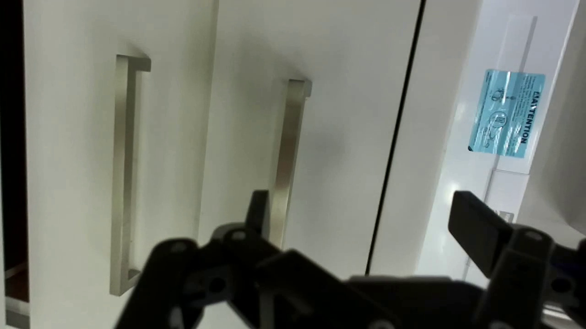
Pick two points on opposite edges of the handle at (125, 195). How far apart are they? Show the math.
True size ≈ 24.0 cm
Endpoints: (120, 295), (133, 57)
Size in pixels = √((133 - 120)² + (295 - 57)²) = 238 px
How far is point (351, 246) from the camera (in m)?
0.288
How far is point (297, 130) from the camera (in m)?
0.252
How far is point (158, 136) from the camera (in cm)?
33.7
